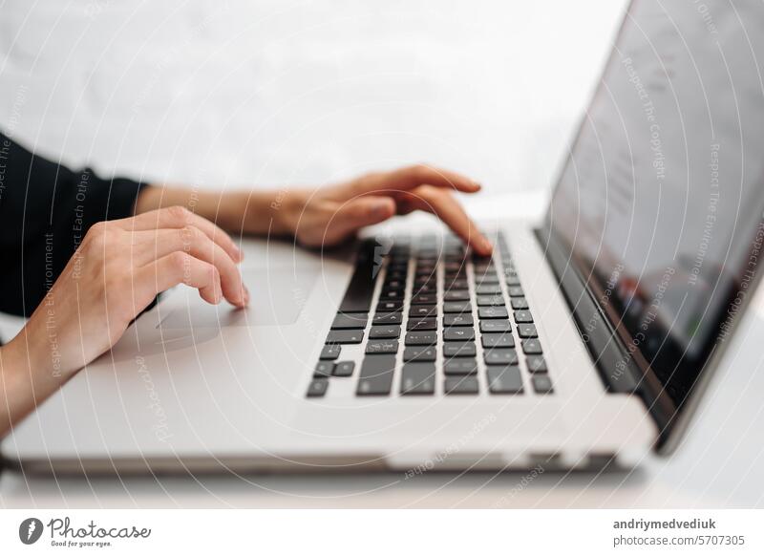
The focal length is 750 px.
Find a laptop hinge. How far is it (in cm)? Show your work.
Location: (604, 335)
Opposite edges: (535, 230), (665, 429)
Apparent size = √((665 - 535)² + (429 - 230)²) = 238 px
True size ≈ 11.1 cm
Distance = focal length × true size / apparent size = 750 × 11.1 / 238 = 35.0 cm
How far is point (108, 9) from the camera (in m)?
0.514
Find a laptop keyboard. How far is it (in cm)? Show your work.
Location: (434, 325)
Opposite edges: (332, 323), (535, 327)
Apparent size = √((535 - 332)² + (327 - 323)²) = 203 px
True size ≈ 10.0 cm
Distance = focal length × true size / apparent size = 750 × 10.0 / 203 = 36.9 cm
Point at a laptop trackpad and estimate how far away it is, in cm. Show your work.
Location: (263, 303)
Opposite edges: (159, 324), (312, 286)
Apparent size = √((312 - 159)² + (324 - 286)²) = 158 px
True size ≈ 8.7 cm
Distance = focal length × true size / apparent size = 750 × 8.7 / 158 = 41.3 cm
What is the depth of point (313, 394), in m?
0.321
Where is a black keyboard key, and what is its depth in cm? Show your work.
Location: (361, 281)
Opposite edges: (353, 311), (371, 241)
Apparent size = √((371 - 353)² + (311 - 241)²) = 72 px
True size ≈ 4.3 cm
Distance = focal length × true size / apparent size = 750 × 4.3 / 72 = 44.8 cm
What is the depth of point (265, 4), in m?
0.612
